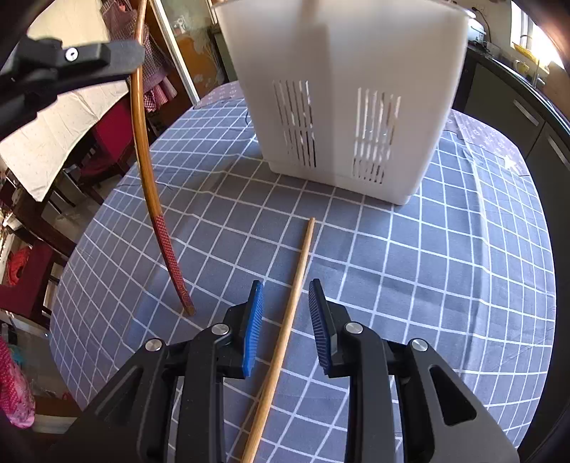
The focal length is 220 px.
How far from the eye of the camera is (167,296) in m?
0.158

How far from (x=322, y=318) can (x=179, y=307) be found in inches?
4.69

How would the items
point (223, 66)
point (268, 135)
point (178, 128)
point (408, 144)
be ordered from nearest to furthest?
point (408, 144), point (268, 135), point (178, 128), point (223, 66)

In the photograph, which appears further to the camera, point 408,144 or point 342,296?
point 342,296

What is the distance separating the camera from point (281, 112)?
134 mm

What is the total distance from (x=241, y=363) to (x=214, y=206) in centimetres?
15.5

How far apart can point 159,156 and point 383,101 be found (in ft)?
0.961

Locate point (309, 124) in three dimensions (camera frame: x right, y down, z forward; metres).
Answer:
(0.017, -0.074, 0.134)

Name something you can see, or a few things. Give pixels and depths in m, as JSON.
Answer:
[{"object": "pale wooden chopstick", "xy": [305, 242], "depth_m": 0.159}, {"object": "holder", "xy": [342, 53], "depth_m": 0.079}]

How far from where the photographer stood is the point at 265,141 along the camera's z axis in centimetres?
16.8

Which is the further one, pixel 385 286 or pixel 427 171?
pixel 427 171

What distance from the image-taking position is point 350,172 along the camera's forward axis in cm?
15.7

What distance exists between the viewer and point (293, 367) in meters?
0.121

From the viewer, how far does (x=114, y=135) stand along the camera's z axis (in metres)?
0.823

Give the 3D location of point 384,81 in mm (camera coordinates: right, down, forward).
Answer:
(52, -79, 83)

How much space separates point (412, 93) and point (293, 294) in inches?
5.53

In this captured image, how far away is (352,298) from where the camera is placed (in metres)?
0.137

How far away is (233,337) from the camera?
0.076m
